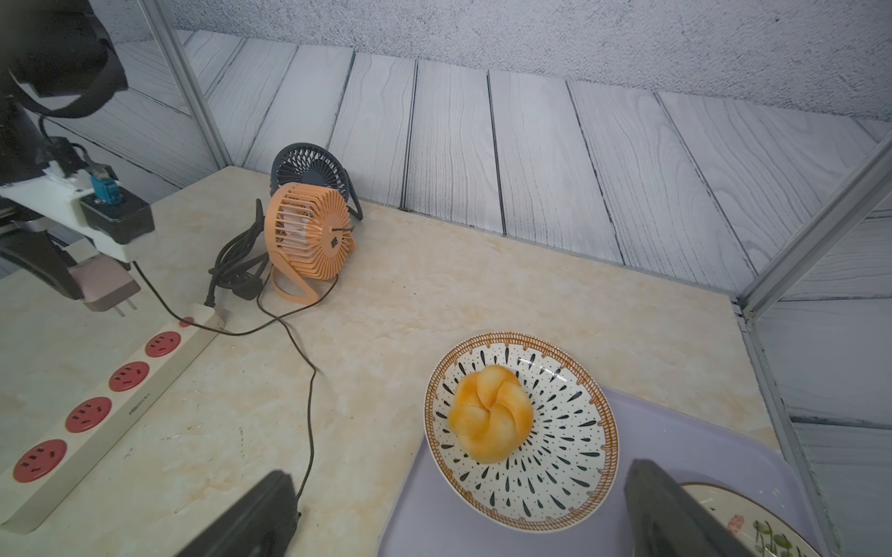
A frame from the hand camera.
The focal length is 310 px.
Suppose the orange desk fan and the pink plug trade spots. Would the orange desk fan then be the one farther right in the image? Answer: no
Rotate this picture by 180°. Which side is the pink plug on relative to the orange desk fan, left or right? Answer: right
